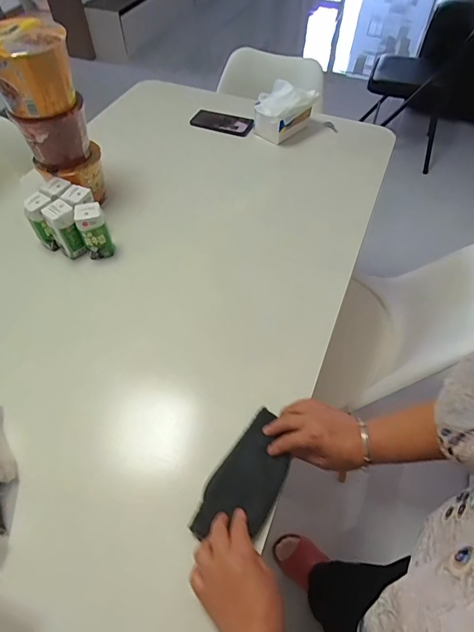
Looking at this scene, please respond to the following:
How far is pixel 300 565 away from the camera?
107.1 centimetres

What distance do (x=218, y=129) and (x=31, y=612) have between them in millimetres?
1060

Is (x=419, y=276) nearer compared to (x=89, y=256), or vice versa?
(x=89, y=256)

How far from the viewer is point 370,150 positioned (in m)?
0.977

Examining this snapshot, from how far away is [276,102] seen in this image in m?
0.966

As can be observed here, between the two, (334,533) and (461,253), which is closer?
(461,253)

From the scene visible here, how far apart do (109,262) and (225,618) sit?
2.064 feet

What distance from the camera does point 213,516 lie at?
0.494 meters

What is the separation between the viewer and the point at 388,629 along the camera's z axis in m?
0.281

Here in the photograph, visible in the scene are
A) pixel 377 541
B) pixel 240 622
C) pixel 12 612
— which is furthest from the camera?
pixel 377 541

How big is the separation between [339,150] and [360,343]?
0.548 meters

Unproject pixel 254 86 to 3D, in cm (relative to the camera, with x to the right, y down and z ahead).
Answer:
(5.6, -71.8, 122.1)

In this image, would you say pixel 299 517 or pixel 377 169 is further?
pixel 299 517

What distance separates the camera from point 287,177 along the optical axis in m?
1.022

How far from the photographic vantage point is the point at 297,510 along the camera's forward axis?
144.4 centimetres

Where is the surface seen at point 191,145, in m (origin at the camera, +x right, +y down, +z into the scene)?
(-0.125, -0.467, 1.067)

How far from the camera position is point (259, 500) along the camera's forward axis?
0.512 metres

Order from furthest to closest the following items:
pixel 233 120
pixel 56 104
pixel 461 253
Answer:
pixel 233 120 → pixel 461 253 → pixel 56 104

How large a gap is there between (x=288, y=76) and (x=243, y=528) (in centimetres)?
133.8

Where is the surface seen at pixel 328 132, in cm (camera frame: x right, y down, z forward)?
(24.4, -48.9, 103.8)

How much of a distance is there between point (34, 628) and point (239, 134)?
1056mm

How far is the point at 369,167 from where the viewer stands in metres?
0.958

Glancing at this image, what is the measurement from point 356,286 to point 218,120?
0.605m
